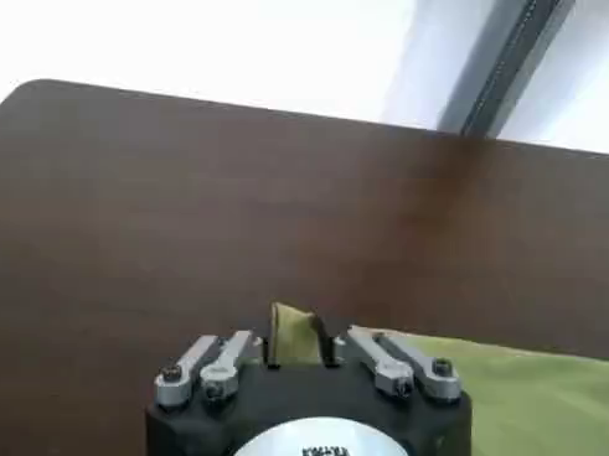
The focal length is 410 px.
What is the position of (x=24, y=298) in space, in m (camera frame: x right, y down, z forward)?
(-0.157, 0.039, 0.217)

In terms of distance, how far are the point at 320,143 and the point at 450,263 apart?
0.502 feet

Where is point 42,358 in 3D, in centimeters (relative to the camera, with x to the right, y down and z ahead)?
(-13.2, 6.6, 19.6)

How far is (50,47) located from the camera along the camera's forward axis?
489mm

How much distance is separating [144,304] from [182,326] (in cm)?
2.7

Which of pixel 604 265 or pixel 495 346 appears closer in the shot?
pixel 495 346

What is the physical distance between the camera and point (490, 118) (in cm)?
61.2

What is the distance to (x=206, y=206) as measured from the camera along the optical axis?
0.949 feet

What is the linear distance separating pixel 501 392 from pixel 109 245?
24.2cm

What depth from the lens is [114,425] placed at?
0.181 metres

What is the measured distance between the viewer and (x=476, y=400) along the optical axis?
0.217m

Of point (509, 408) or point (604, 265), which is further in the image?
point (604, 265)

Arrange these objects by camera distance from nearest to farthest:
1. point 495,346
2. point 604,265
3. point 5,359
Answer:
point 5,359 < point 495,346 < point 604,265

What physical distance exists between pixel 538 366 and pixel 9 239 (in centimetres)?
32.3

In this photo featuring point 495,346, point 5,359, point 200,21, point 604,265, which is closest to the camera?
point 5,359

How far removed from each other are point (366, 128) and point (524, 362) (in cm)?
24.0

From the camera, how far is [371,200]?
31.9cm

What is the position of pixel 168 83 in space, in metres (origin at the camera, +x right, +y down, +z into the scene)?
(-0.182, -0.192, 0.531)

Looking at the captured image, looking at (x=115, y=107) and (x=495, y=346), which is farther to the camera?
(x=115, y=107)

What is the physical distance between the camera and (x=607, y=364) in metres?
0.241

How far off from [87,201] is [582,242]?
0.362 meters

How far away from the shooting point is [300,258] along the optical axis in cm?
26.8

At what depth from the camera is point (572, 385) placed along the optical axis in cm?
23.1
